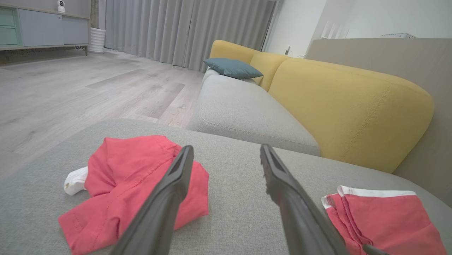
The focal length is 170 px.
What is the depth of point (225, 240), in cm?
22.1
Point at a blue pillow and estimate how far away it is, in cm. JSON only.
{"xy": [233, 68], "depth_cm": 165.3}
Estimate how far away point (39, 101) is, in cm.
106.3
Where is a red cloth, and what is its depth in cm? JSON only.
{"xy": [129, 163], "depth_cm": 23.2}
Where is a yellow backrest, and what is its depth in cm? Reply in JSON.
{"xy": [363, 110], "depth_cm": 63.0}
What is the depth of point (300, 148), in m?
0.703
